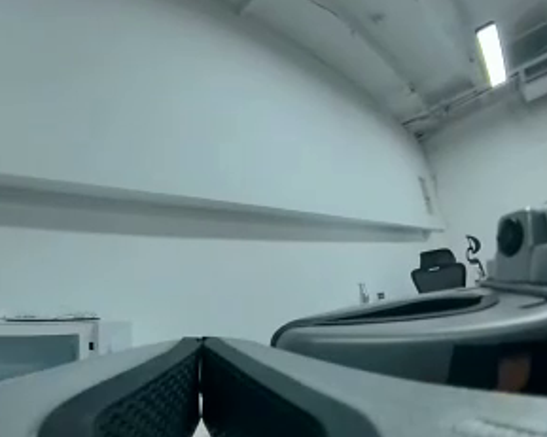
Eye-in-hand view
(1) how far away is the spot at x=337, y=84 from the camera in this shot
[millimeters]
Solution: 2831 millimeters
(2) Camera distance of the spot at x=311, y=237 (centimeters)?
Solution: 204.3 centimeters
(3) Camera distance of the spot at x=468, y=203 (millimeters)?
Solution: 4302 millimeters
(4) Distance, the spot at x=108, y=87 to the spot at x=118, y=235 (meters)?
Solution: 0.651 meters
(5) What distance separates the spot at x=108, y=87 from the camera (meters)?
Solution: 1.013 meters
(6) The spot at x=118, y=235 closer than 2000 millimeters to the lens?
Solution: yes
